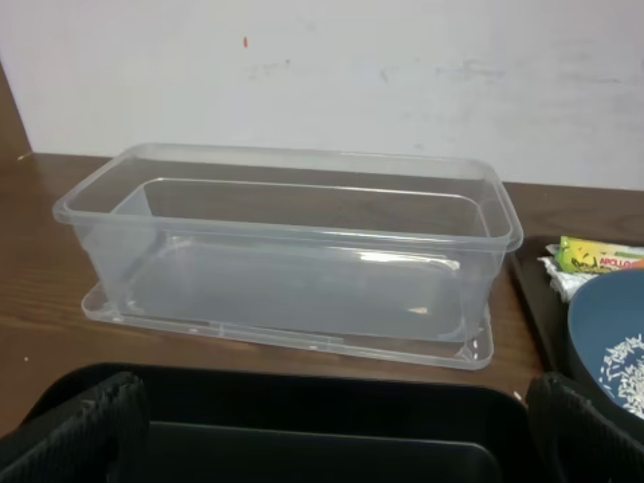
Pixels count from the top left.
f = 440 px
If I drew a straight line from point (340, 303) to point (611, 431), how long would it be in mm?
=> Around 256 millimetres.
Which one is farther, camera-wise: point (340, 303) or point (611, 431)?
=> Point (340, 303).
Quick one: depth of point (494, 44) in mm?
=> Around 514 millimetres.
does point (67, 349) sit closer to the lens than point (290, 133) does
Answer yes or no.
=> Yes.
Depth reading at point (564, 419) in mm?
=> Around 77 millimetres.
